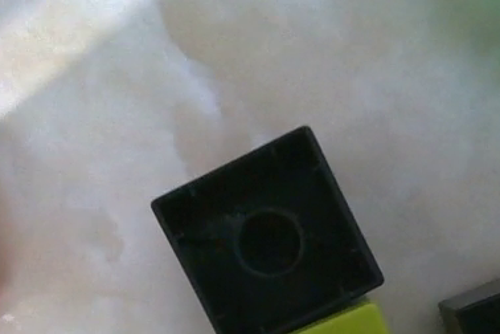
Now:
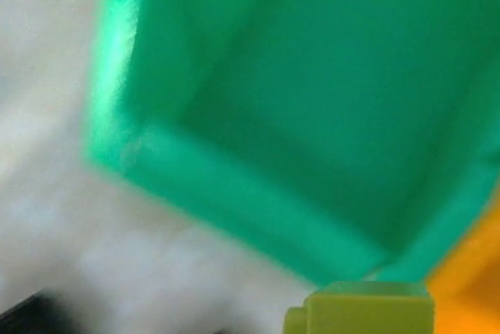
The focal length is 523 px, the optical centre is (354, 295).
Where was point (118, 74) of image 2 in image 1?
out of view
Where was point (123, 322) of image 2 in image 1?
[401, 206]
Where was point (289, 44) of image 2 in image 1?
out of view
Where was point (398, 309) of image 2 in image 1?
moved
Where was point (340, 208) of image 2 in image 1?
out of view
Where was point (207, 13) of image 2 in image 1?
out of view
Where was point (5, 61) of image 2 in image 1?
out of view
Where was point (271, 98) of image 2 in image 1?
out of view
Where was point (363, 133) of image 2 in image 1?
out of view
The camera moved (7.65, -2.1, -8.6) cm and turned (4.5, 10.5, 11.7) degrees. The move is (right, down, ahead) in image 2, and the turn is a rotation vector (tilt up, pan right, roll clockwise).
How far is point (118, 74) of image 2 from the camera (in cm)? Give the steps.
Match in image 1: out of view, so can't triangulate
Depth by eye ~ 15.1 cm
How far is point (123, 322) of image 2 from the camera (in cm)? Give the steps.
Match in image 1: (401, 206)
Lens distortion: small
Corrected for the turn = (401, 206) rotated by (-4.5, -10.5, -11.7) degrees = (291, 250)
Shift in x = 291 - 123 = 168 px
Pixels from centre = 291 - 354 = -63 px
Depth = (focal length * move right - pixels from centre * move ahead) / shift = (523 * 7.65 - (-63) * (-8.6)) / 168 = (4000.95 - 541.8) / 168 = 3459.15 / 168 = 20.6 cm
